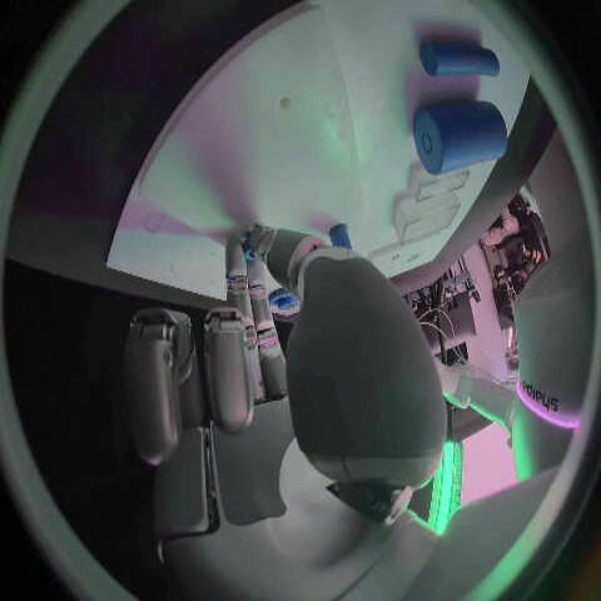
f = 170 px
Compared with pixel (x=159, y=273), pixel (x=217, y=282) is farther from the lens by 52 millimetres.
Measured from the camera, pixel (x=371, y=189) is 113 millimetres away.
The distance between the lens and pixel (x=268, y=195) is 100 millimetres.
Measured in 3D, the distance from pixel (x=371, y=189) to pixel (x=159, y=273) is 220 millimetres.
